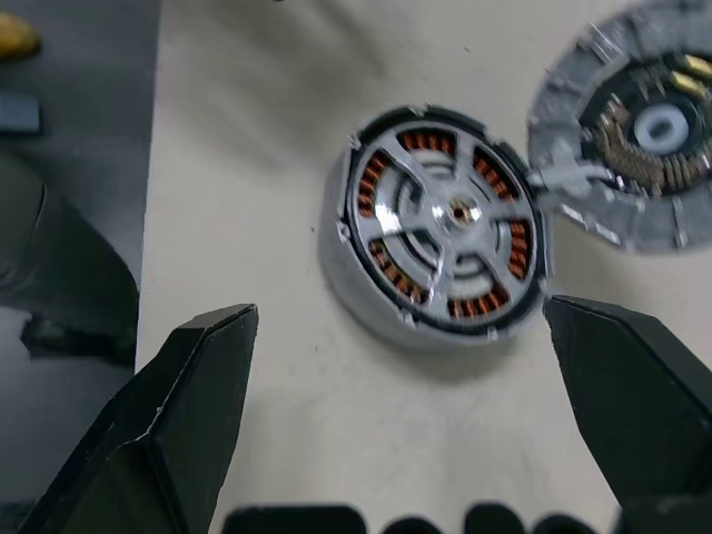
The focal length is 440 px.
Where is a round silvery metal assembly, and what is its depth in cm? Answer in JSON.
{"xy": [434, 236], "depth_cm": 15.4}
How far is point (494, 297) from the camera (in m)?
0.16
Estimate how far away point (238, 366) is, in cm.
9.0
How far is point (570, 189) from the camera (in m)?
0.17
